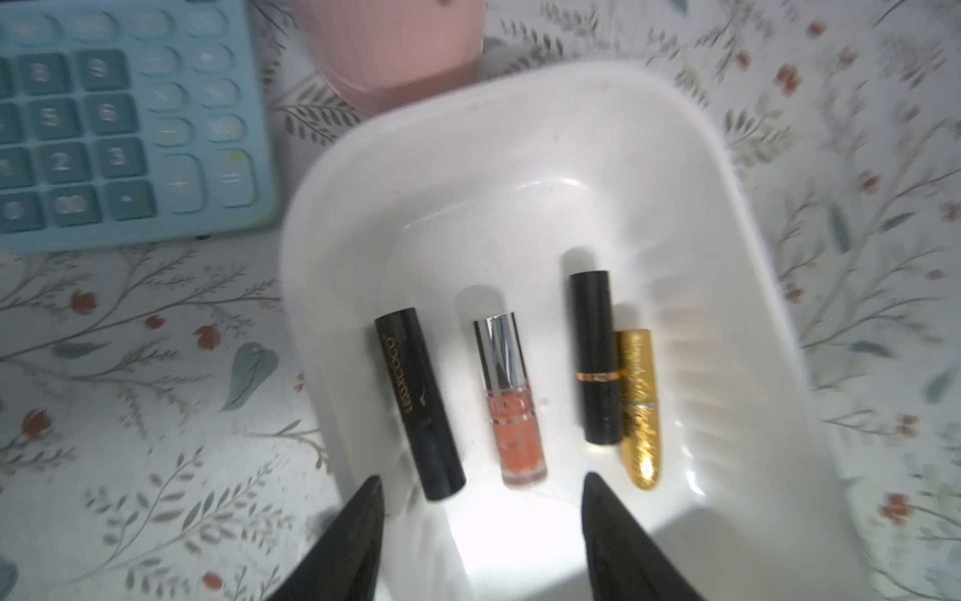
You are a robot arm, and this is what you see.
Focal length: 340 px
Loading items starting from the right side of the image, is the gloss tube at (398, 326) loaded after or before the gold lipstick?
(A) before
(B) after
B
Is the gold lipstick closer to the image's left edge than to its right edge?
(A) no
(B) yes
A
